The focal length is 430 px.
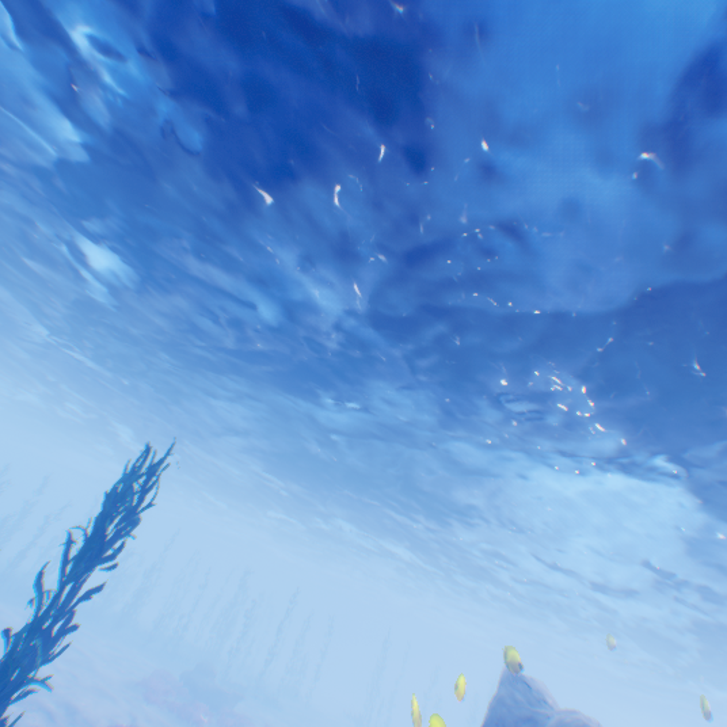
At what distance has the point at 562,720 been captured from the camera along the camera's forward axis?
918cm

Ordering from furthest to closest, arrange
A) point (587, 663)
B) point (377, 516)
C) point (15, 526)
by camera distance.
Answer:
point (587, 663)
point (15, 526)
point (377, 516)

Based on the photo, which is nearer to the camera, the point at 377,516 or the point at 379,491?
the point at 379,491

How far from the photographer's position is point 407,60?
6127 mm

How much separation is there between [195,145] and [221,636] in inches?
1713

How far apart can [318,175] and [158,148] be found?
12.4 ft

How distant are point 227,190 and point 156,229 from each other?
332 centimetres

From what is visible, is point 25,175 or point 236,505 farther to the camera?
point 236,505

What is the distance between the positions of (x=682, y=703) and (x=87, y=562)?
5785 centimetres

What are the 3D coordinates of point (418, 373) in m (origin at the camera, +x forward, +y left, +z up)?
(12.66, -1.61, -0.27)

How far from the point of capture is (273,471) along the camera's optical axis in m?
27.9

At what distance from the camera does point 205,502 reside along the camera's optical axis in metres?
50.9

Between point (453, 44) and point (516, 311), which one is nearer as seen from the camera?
point (453, 44)

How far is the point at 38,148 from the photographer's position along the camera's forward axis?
10.6 meters

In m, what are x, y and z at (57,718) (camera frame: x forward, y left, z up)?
(16.56, 11.36, -13.14)

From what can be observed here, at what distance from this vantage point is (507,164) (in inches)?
269

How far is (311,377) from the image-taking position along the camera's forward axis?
15.4 meters

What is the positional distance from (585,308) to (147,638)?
4189cm

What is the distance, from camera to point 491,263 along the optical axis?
8511 millimetres

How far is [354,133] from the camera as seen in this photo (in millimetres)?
7328

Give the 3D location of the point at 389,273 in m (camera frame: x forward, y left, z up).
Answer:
(9.74, -0.60, 2.05)

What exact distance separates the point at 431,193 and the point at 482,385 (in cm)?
599

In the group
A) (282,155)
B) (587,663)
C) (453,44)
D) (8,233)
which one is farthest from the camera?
(587,663)
